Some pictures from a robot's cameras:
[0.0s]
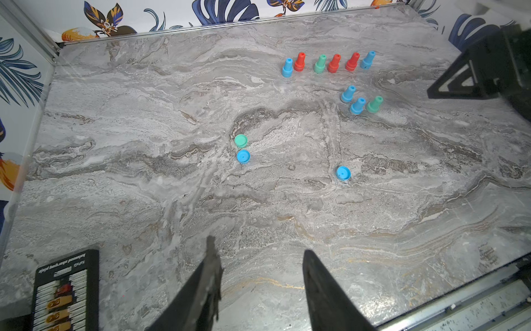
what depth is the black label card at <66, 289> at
0.247m
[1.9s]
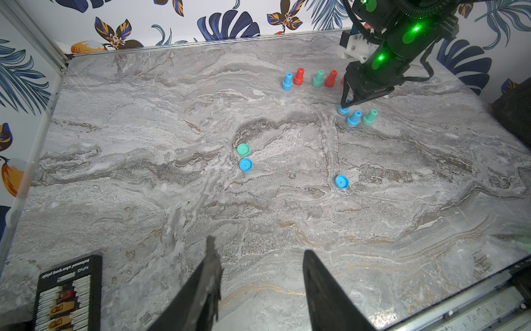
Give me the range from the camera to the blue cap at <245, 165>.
0.376m
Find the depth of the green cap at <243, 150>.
0.396m
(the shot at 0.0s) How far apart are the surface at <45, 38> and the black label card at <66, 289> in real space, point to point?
0.571m
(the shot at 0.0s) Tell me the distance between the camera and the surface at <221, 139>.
0.383m
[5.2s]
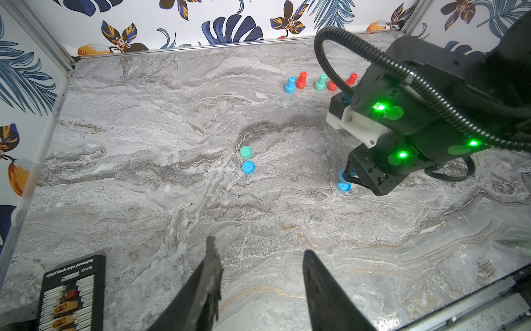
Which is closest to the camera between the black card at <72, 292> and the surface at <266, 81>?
the black card at <72, 292>
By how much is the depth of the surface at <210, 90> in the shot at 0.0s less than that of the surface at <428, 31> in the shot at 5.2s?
0.281m
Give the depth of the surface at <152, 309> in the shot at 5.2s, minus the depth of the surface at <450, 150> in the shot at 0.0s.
-0.139m
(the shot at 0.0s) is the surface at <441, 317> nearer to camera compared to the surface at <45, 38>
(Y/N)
Y
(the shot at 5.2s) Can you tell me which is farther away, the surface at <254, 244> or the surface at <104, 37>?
the surface at <104, 37>
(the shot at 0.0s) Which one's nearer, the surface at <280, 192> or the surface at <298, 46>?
the surface at <280, 192>
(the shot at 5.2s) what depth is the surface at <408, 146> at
0.207m
